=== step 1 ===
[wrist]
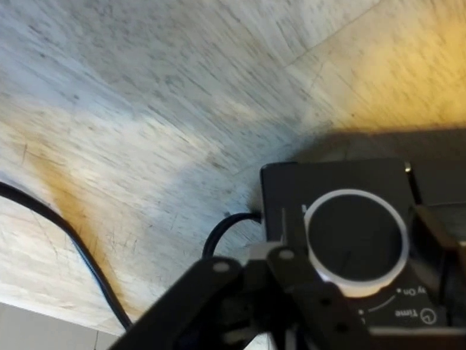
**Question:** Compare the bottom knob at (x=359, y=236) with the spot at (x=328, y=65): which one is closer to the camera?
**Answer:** The bottom knob at (x=359, y=236) is the nearer one.

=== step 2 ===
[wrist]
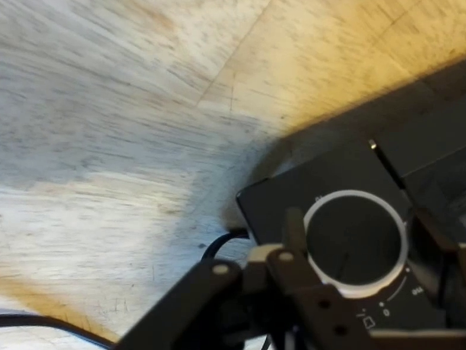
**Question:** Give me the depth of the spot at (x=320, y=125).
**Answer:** I'd estimate 23.8cm.

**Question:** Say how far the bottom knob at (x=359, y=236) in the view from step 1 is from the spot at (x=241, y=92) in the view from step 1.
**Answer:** Approximately 9.1cm.

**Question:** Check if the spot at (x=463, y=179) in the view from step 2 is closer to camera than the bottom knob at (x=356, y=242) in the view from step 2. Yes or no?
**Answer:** no

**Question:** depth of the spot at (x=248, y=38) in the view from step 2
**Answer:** Close to 17.9cm.

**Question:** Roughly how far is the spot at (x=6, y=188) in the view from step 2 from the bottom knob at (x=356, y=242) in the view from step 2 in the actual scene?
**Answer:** approx 14.8cm

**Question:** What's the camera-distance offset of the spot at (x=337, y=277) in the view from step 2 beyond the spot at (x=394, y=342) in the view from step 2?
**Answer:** Something like 7.4cm.

